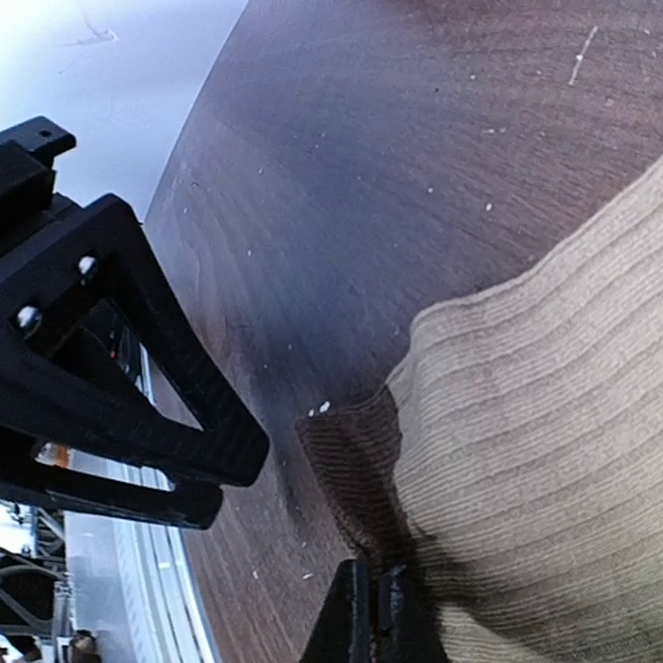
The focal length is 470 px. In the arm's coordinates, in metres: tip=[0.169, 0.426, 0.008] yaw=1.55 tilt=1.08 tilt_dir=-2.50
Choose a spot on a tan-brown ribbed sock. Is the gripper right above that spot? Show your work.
Tan-brown ribbed sock: pixel (591, 417)
Spot straight below the gripper: (391, 576)
Offset right in the picture ≈ 0.048 m
Offset up in the picture ≈ 0.029 m
Picture right, in the arm's axes = (cos(yaw), sin(yaw)) = (cos(1.55), sin(1.55)) = (0.021, 1.000)
Picture up, in the arm's axes = (-sin(yaw), cos(yaw)) = (-1.000, 0.021)
Move = offset right × picture right + offset up × picture up = 0.048 × (0.021, 1.000) + 0.029 × (-1.000, 0.021) = (-0.028, 0.049) m
Target = tip + move = (0.169, 0.426) + (-0.028, 0.049) = (0.141, 0.475) m
Distance to move = √((-0.028)² + 0.049²) = 0.056 m
Lined up (within 0.02 m)? 0.056 ≥ 0.02, so no
